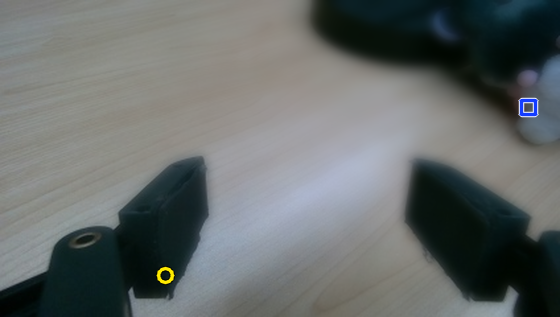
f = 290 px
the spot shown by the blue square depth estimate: 18.5 cm
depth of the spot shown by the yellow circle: 7.1 cm
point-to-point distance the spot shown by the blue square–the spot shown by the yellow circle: 23.0 cm
